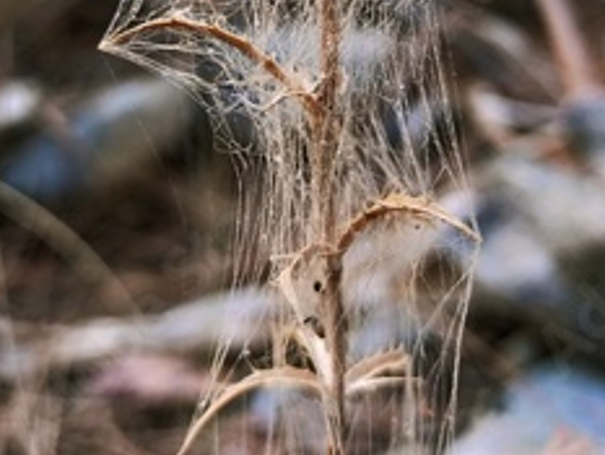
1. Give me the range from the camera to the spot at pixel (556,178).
Its depth is about 23 inches.
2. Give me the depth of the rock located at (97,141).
Approximately 28 inches.
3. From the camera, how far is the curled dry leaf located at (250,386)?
Maybe 12 inches.
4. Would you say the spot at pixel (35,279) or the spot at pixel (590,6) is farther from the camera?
the spot at pixel (590,6)
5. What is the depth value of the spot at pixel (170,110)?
Around 28 inches.
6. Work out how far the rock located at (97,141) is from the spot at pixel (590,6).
That's roughly 11 inches.
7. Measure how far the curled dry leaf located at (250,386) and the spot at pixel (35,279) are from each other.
I'd say 14 inches.
